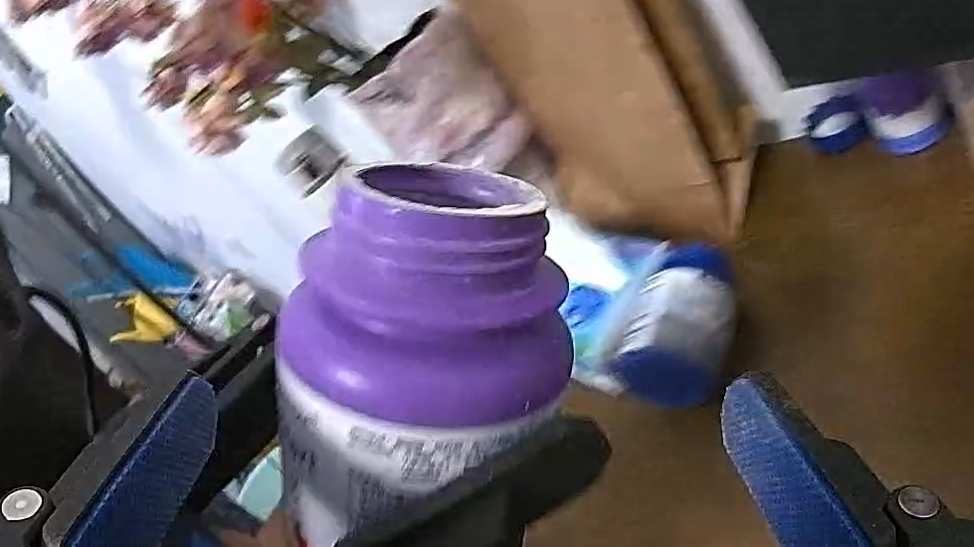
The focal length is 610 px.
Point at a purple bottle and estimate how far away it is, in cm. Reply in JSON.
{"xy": [421, 346], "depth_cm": 10.2}
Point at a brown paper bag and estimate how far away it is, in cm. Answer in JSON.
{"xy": [581, 14], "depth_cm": 41.1}
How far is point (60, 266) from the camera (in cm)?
224.6
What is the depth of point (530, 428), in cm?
10.7
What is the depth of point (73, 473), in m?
0.070
